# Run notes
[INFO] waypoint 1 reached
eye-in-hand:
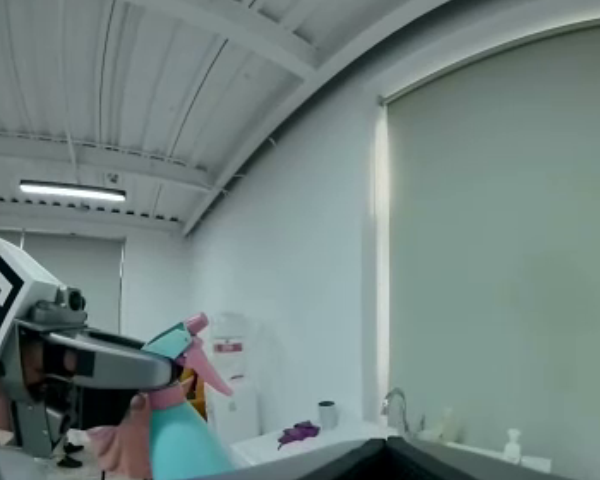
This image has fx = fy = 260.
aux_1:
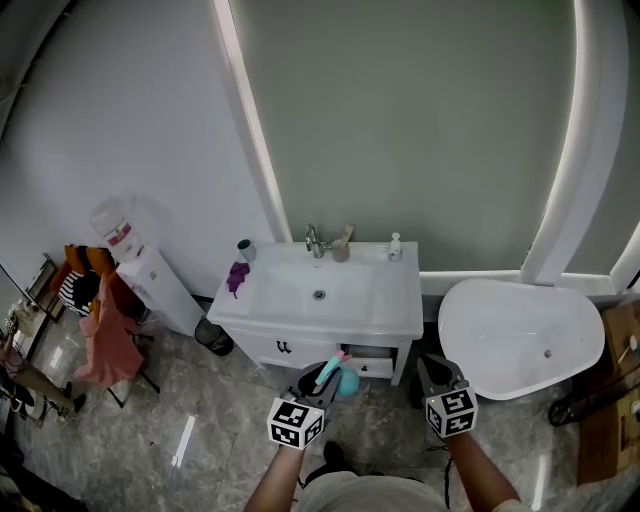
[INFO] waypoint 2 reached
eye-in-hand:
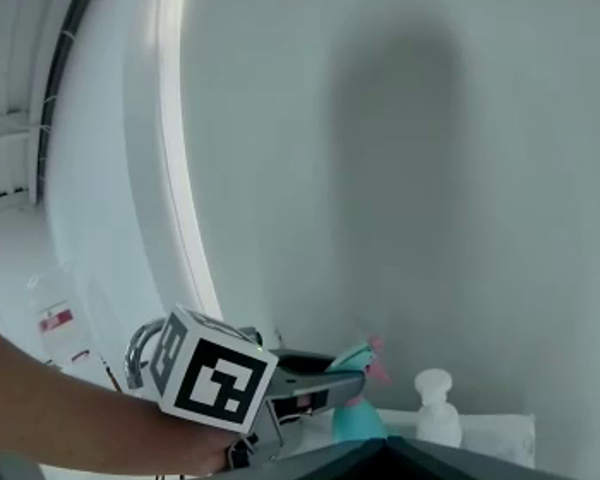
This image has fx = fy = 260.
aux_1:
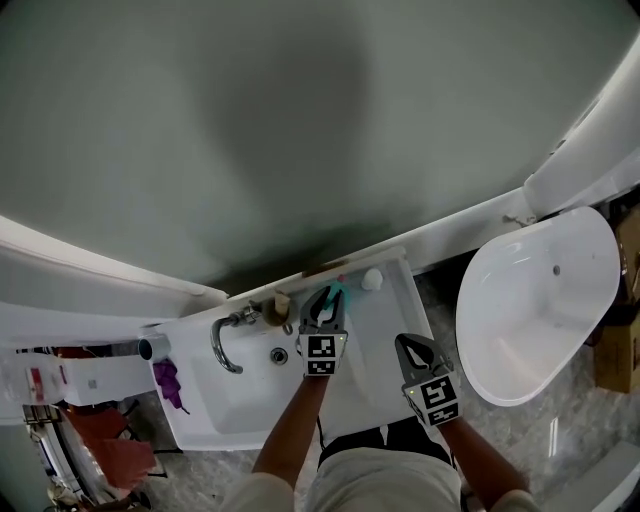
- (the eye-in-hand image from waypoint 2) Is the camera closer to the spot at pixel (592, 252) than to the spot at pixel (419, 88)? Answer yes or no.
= Yes
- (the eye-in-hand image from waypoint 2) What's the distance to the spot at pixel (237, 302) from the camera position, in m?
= 0.68
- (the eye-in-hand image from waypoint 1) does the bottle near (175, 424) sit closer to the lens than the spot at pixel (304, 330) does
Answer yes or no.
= Yes
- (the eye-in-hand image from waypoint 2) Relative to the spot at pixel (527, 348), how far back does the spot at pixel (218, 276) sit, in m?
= 0.43
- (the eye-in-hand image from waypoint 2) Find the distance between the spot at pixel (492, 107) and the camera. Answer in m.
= 0.30
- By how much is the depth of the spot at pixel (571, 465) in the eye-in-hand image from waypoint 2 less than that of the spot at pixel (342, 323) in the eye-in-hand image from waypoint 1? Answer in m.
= 0.96
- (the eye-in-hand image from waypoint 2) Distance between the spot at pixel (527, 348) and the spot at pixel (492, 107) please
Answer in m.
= 0.38
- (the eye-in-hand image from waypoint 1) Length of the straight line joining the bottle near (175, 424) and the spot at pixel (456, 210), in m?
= 1.08
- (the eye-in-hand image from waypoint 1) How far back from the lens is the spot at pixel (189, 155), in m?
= 2.85
